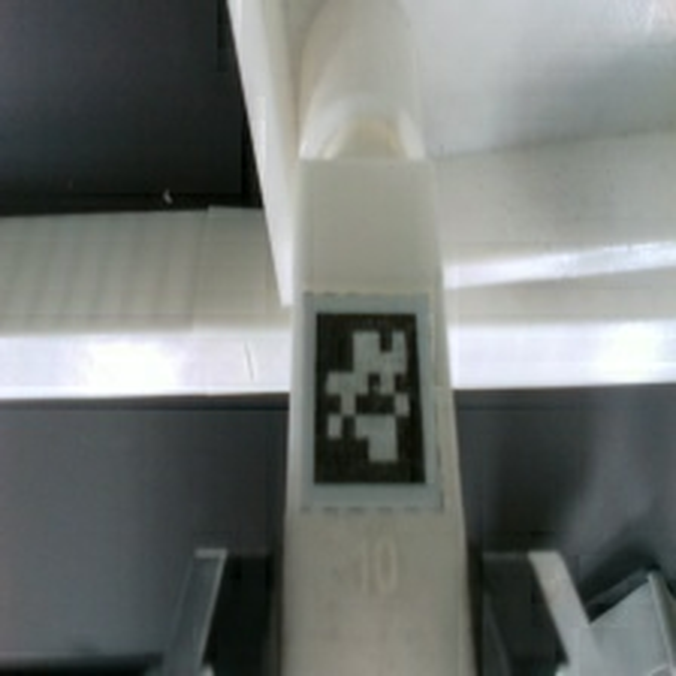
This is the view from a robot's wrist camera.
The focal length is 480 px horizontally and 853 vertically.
the spot at (460, 110) camera depth: 0.144 m.
viewer distance to the spot at (469, 116): 0.145 m.
the spot at (644, 523) z-depth: 0.291 m.
viewer distance to the spot at (583, 300): 0.147 m.
distant one of the spot at (638, 623), the spot at (251, 164): The spot at (638, 623).
